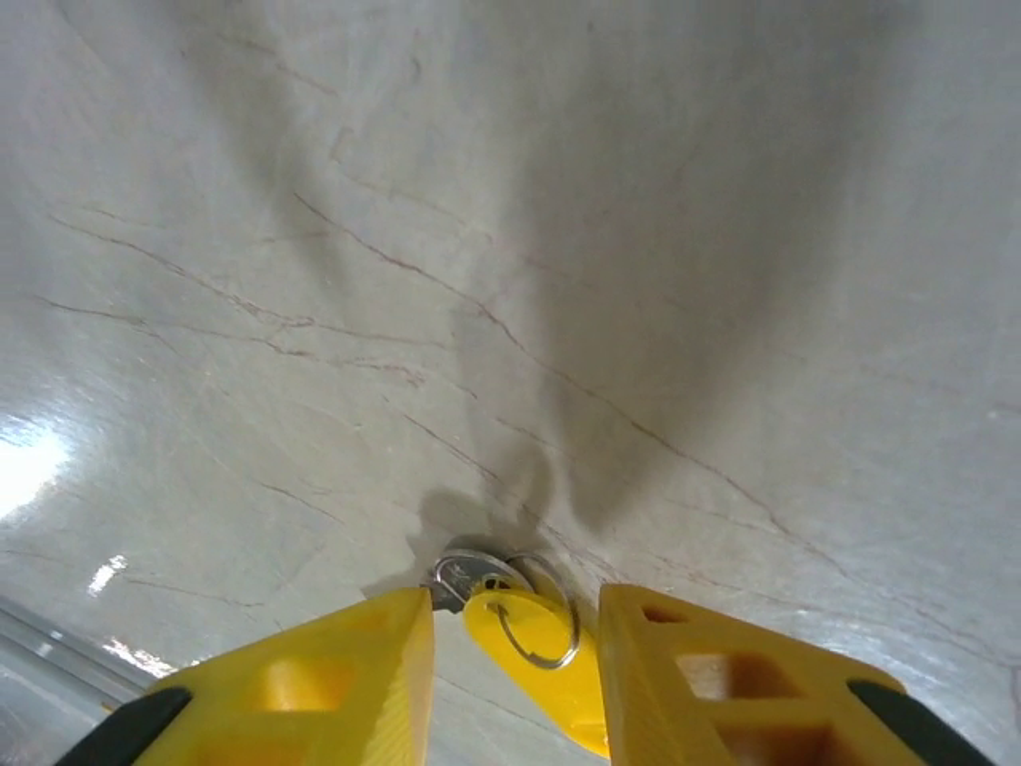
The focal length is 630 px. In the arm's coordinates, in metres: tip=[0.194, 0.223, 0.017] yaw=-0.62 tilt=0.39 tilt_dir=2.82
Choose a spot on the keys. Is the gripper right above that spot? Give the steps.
Keys: pixel (544, 688)
Spot straight below the gripper: (531, 580)
Offset right in the picture ≈ 0.003 m
Offset up in the picture ≈ -0.026 m
Picture right, in the arm's axes = (cos(yaw), sin(yaw)) = (cos(-0.62), sin(-0.62)) = (0.814, -0.581)
Picture up, in the arm's axes = (-sin(yaw), cos(yaw)) = (0.581, 0.814)
Move = offset right * picture right + offset up * picture up = 0.003 * (0.814, -0.581) + (-0.026) * (0.581, 0.814) = (-0.013, -0.023) m
Goal = tip + move = (0.194, 0.223) + (-0.013, -0.023) = (0.181, 0.200) m
Length of the move = sqrt((-0.013)^2 + (-0.023)^2) = 0.026 m
Lined up (within 0.02 m)? 0.026 >= 0.02, so no
